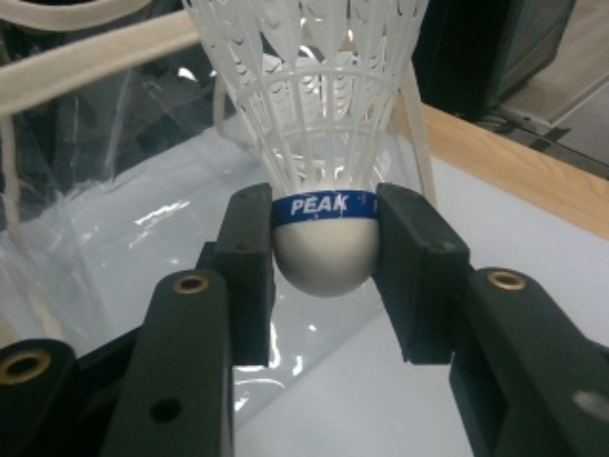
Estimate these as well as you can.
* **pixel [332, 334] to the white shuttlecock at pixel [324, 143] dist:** 0.201m
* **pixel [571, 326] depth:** 0.063m
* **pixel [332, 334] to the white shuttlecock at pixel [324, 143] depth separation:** 0.179m
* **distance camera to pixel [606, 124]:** 1.571m
